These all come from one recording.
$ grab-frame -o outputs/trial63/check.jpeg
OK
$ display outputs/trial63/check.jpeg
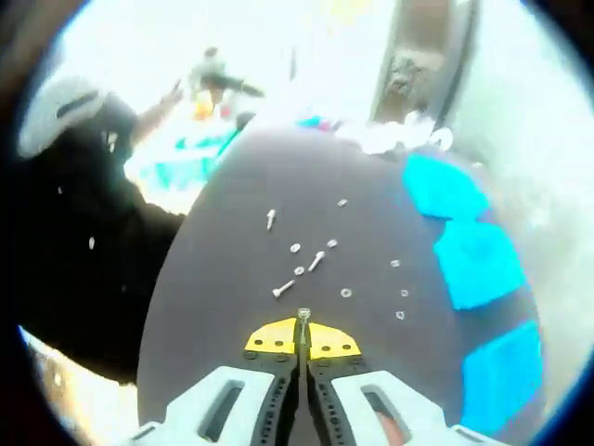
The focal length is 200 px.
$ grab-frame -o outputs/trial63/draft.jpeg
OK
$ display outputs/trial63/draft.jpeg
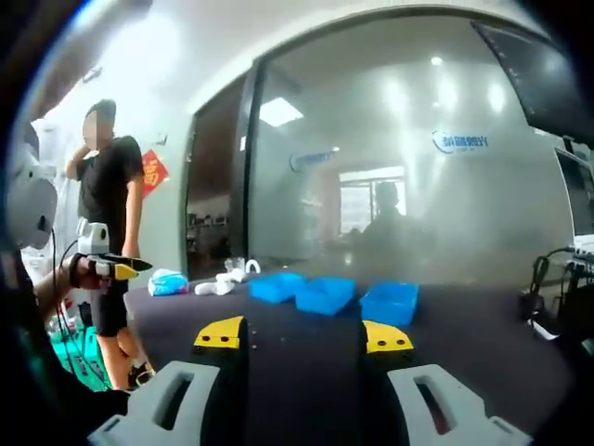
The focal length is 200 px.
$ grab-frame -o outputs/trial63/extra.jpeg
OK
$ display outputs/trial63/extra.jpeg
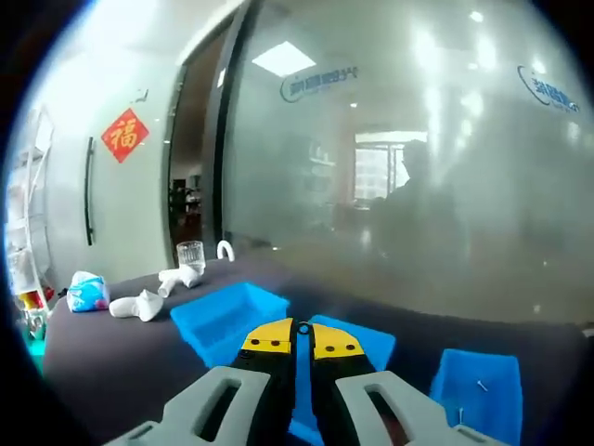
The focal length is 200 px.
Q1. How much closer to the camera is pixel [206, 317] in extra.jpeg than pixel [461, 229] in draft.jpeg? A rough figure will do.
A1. 26 cm.

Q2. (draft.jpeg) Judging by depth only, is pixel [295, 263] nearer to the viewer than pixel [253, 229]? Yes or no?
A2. Yes.

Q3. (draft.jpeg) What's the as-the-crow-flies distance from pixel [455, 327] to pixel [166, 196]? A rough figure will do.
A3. Roughly 201 cm.

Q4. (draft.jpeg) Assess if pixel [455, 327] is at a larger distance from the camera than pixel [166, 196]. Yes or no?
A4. No.

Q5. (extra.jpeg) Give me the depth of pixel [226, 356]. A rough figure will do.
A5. Roughly 20 cm.

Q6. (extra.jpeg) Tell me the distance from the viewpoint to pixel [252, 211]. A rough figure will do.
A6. Roughly 60 cm.

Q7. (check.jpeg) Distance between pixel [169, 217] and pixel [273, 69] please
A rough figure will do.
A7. Roughly 155 cm.

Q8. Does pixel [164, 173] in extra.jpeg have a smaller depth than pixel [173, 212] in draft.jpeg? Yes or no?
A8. Yes.

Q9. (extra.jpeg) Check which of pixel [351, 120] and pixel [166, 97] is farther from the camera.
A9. Pixel [166, 97].

